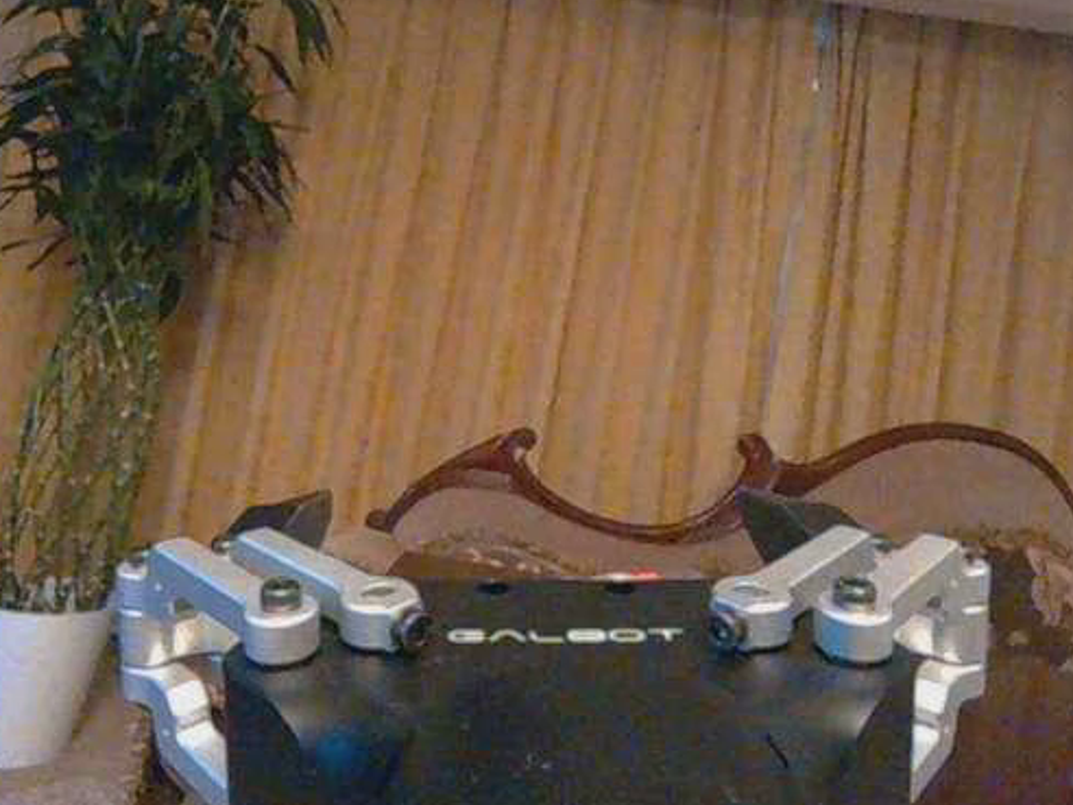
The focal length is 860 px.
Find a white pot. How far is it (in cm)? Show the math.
Position in the image: (27, 662)
Endpoints: (25, 765), (38, 613)
Size in pixels = sqrt((38 - 25)^2 + (765 - 613)^2) = 153 px
Real size: about 34.0 cm
Depth = focal length * real size / size in pixels = 860 * 34.0 / 153 = 191.1 cm
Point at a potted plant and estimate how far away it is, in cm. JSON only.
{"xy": [134, 116], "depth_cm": 194.3}
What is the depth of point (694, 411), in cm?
259.7
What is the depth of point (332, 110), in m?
2.737
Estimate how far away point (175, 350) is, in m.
2.617
